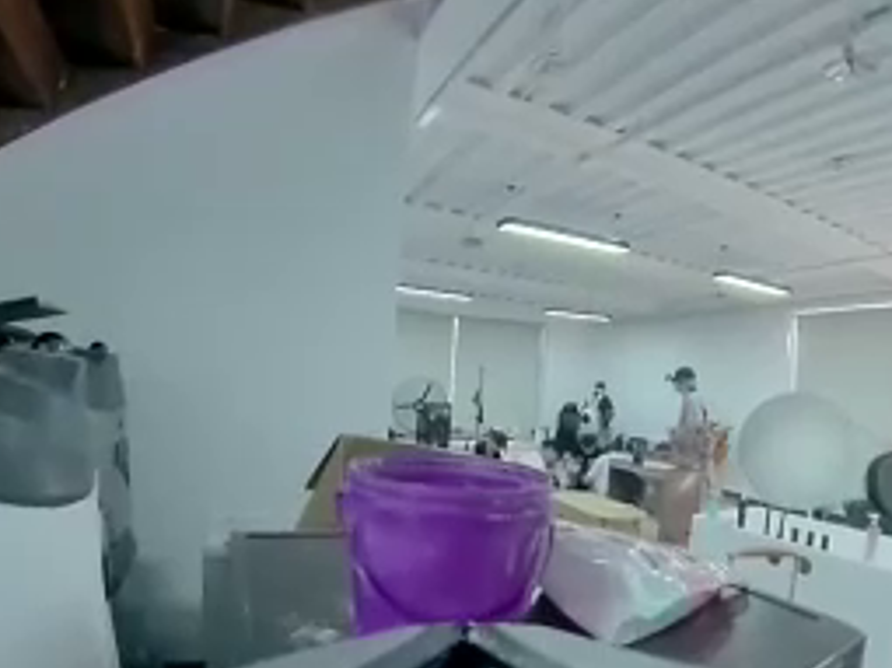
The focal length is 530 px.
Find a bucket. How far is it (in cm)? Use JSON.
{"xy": [442, 536], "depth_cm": 33.8}
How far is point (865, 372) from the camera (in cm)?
474.9
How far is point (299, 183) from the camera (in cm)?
155.6
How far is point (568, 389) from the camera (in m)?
5.454
